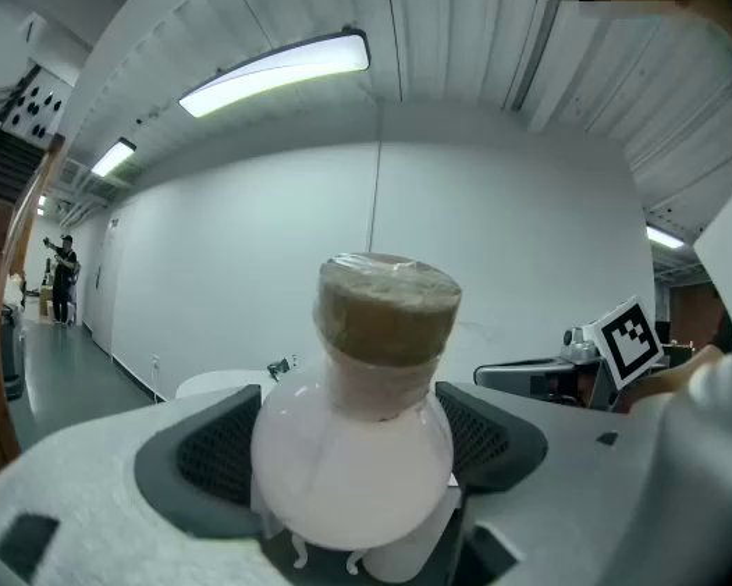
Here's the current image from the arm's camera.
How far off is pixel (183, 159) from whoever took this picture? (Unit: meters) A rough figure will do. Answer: 1.55 m, roughly.
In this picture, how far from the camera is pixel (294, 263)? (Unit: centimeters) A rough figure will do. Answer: That's 117 cm.
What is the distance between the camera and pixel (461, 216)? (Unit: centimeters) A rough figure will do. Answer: Depth: 104 cm.
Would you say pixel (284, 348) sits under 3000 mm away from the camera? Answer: Yep.
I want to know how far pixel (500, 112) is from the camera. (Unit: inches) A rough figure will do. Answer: The depth is 41 in.
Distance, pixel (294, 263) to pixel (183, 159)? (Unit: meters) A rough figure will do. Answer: I get 2.05 m.
